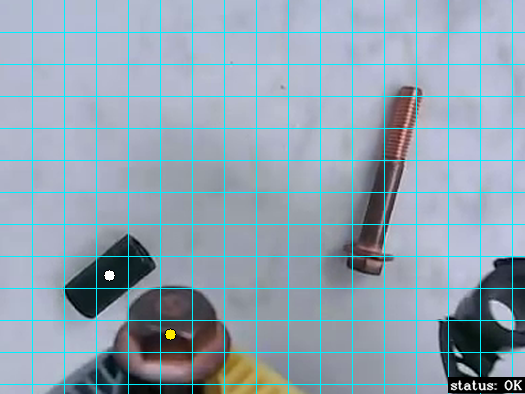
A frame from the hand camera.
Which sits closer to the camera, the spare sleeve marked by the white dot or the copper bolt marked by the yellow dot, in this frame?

copper bolt

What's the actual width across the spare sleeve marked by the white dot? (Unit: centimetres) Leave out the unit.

1.7

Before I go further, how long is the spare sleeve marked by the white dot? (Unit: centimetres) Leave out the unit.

3.8

